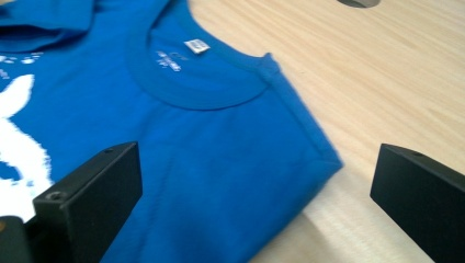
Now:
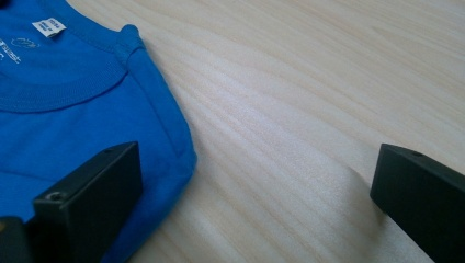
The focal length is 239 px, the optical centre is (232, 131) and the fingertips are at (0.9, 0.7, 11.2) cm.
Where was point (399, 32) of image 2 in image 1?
[453, 115]
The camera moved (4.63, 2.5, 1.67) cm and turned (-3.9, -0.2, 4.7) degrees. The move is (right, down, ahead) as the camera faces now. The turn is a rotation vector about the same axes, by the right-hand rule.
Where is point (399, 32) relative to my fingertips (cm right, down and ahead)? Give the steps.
In image 1: (453, 115)
Lens distortion: small
Without the rotation = (453, 115) rotated by (3.9, 0.2, -4.7) degrees = (454, 80)
Parallax in x = 454 − 399 = 55 px
Pixels from centre = 454 − 232 = 222 px
Depth = (focal length × move right − pixels from centre × move ahead) / parallax = (239 × 4.63 − 222 × 1.67) / 55 = (1106.57 − 370.74) / 55 = 735.83 / 55 = 13.4 cm
Right of the camera = (x − centre x) × depth / focal length = (399 − 232) × 13.4 / 239 = 9.4 cm
Down from the camera = (y − centre y) × depth / focal length = (32 − 131) × 13.4 / 239 = -5.6 cm
Offset = (right, down, depth) − fingertips = (9.4, -5.6, 13.4) − (0.9, 0.7, 11.2) = (8.5, -6.3, 2.2) cm
Would the fingertips close on that exact spot? no
